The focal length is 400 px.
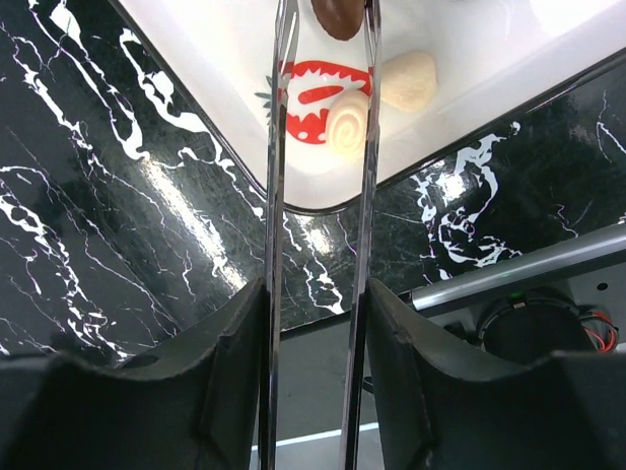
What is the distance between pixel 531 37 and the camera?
0.622ft

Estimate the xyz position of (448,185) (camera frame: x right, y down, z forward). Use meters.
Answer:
(0.083, -0.030, 0.242)

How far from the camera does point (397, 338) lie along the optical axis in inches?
3.46

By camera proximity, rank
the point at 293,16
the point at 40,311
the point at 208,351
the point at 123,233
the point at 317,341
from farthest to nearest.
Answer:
1. the point at 40,311
2. the point at 317,341
3. the point at 123,233
4. the point at 293,16
5. the point at 208,351

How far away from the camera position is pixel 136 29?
0.208 metres

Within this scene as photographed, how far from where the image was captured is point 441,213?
9.93 inches

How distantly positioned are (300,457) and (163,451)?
16.09 inches

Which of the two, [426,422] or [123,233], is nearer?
[426,422]

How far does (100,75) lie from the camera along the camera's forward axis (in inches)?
9.55

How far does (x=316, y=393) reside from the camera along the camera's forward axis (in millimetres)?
358

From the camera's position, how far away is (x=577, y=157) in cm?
22.1

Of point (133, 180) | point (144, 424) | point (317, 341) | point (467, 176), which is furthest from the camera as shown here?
point (317, 341)

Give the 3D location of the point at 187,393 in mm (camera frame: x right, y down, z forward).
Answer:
(-19, 24, 59)

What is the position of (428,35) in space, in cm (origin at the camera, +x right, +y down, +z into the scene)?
(5.8, -10.1, 19.8)

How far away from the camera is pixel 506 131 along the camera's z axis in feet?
0.723

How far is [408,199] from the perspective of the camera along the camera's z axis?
0.824 ft

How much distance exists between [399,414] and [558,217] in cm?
21.2

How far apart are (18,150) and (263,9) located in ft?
0.672

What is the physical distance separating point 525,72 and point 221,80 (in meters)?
0.161

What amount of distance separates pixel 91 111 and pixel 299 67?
14.1 cm

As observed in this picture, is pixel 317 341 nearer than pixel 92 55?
No

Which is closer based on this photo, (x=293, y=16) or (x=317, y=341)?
(x=293, y=16)

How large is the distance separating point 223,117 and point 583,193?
0.710ft
